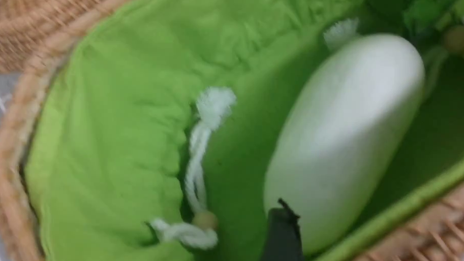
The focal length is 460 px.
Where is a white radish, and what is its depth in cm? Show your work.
Location: (359, 100)
Edges: (298, 214), (395, 35)
Apparent size = sqrt((395 - 298)^2 + (214 - 35)^2) = 204 px
Physical size: about 9.5 cm
Distance = focal length * physical size / apparent size = 460 * 9.5 / 204 = 21.4 cm
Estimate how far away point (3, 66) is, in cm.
25.4
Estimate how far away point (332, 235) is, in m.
0.210
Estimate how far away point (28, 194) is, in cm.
17.4
